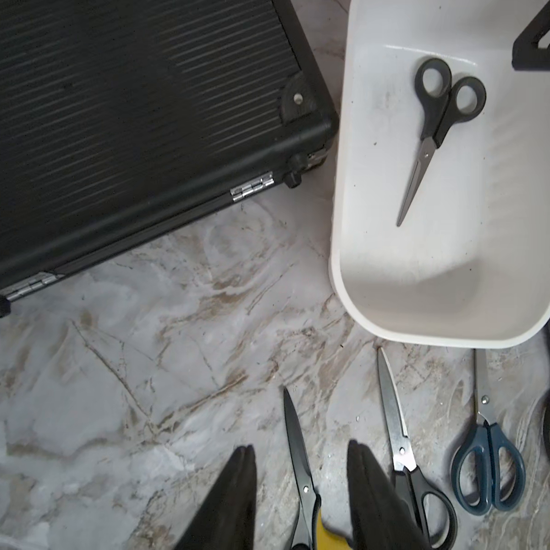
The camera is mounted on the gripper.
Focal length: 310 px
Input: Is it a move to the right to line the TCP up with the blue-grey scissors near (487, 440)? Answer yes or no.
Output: Yes
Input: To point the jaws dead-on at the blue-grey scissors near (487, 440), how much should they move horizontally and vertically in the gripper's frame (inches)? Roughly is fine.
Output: 6 inches to the right, 6 inches down
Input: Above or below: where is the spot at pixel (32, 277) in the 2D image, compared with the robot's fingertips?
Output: Above
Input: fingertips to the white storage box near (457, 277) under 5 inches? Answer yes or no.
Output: No
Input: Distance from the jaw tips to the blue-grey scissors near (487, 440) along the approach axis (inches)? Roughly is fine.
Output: About 5 inches
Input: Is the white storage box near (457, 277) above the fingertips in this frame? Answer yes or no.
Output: Yes
